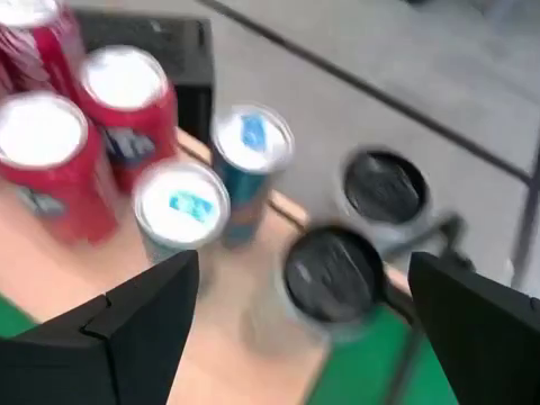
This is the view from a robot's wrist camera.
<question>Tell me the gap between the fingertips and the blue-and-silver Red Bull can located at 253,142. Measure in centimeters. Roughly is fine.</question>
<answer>about 14 cm</answer>
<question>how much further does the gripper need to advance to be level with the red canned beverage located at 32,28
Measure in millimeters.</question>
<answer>about 188 mm</answer>
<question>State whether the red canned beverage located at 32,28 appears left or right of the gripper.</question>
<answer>left</answer>
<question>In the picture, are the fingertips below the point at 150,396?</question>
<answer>no</answer>
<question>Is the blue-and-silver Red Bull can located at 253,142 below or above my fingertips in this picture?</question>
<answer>above</answer>
